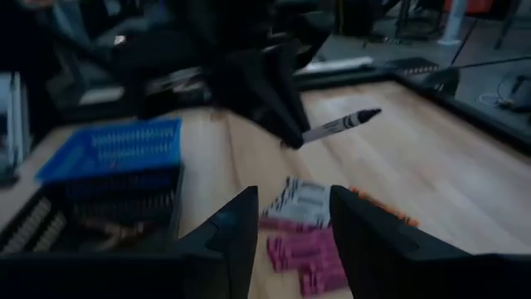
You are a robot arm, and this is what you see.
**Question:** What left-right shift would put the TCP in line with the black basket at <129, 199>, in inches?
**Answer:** 6.8 inches to the left

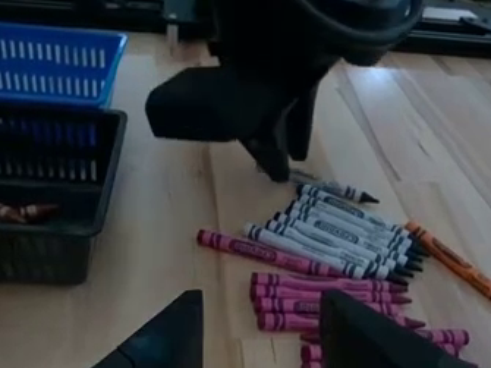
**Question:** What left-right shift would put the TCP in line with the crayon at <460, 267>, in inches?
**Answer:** 5.5 inches to the right

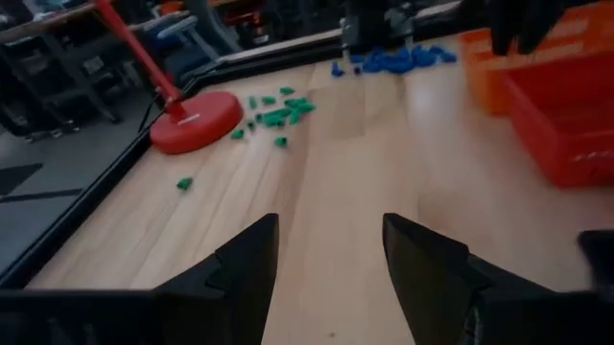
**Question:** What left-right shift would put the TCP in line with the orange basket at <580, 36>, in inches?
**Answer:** 11.7 inches to the right

